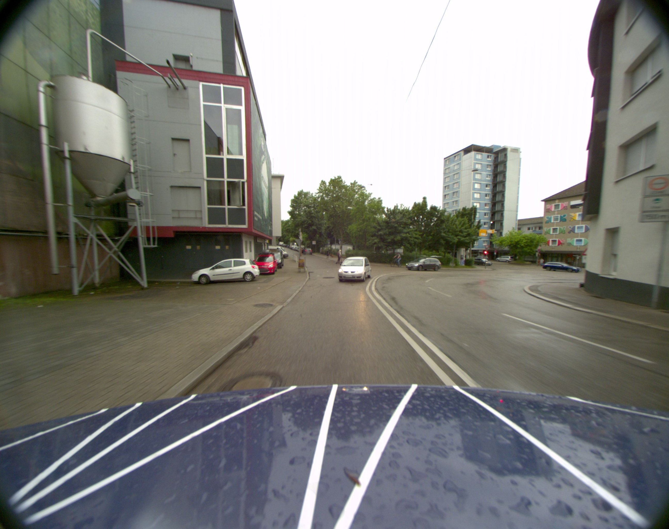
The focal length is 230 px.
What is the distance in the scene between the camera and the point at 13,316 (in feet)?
23.0

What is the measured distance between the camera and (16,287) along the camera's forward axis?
9554 mm

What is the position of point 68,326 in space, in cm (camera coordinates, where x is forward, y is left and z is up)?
(573, 652, -144)

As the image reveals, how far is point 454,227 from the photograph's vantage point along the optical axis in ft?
124

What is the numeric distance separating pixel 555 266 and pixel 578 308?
41.4 meters

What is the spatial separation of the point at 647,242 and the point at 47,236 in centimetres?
2223

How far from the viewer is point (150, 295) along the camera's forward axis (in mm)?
11230

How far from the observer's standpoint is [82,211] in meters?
12.8

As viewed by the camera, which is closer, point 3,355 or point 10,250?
point 3,355

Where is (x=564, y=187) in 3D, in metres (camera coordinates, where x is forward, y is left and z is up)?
(55.06, -53.60, 18.71)

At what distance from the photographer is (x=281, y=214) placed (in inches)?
1752

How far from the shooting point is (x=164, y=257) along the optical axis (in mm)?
16086

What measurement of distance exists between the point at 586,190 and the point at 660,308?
932cm

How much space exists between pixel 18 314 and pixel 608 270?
71.3 feet

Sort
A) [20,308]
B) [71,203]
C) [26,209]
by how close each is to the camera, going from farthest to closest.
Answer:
[71,203], [26,209], [20,308]

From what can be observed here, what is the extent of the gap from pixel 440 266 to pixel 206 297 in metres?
24.9

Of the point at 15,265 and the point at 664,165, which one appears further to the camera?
the point at 15,265

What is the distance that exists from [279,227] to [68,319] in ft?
129

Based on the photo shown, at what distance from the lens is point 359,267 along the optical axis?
15271 millimetres

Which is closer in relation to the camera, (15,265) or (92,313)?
(92,313)

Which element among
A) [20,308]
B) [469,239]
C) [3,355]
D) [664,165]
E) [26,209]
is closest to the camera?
[3,355]

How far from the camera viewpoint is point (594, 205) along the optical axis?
35.4ft

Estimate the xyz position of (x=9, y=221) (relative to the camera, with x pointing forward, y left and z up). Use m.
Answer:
(9.54, 13.26, 1.86)
